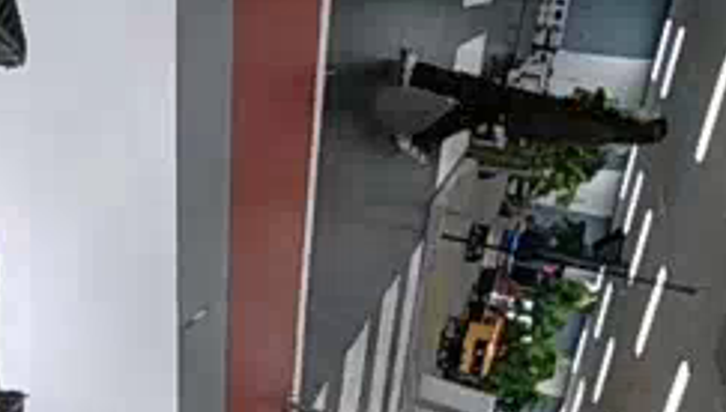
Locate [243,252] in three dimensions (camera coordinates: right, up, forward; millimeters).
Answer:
(-516, -198, 2724)

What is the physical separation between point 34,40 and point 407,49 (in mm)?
4562

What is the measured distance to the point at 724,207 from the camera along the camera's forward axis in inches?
273.21

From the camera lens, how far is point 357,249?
4598 mm

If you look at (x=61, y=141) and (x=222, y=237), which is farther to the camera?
(x=222, y=237)

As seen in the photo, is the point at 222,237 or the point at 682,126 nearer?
the point at 222,237

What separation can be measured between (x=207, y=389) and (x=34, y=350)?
7.657 feet

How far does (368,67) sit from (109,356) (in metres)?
3.61

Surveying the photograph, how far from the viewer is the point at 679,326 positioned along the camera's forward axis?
7576mm

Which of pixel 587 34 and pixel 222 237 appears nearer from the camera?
pixel 222 237

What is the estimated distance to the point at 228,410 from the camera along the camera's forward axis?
289.3cm

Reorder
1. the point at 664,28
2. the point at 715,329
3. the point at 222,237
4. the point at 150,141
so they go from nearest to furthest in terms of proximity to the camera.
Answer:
the point at 150,141 → the point at 222,237 → the point at 715,329 → the point at 664,28

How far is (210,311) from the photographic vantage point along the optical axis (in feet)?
8.25

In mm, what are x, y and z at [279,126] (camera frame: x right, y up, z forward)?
(-376, 348, 2843)

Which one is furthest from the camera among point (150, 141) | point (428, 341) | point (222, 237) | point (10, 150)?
point (428, 341)

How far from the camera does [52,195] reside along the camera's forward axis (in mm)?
415

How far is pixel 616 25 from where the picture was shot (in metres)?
15.26

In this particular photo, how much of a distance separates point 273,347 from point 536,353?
868.2 centimetres

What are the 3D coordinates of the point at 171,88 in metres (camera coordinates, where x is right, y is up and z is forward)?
(-0.159, 0.098, 0.522)

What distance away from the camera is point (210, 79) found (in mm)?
2188

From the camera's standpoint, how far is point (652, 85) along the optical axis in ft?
46.06

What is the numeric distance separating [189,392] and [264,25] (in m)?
1.47

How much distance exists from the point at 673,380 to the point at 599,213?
7.65m
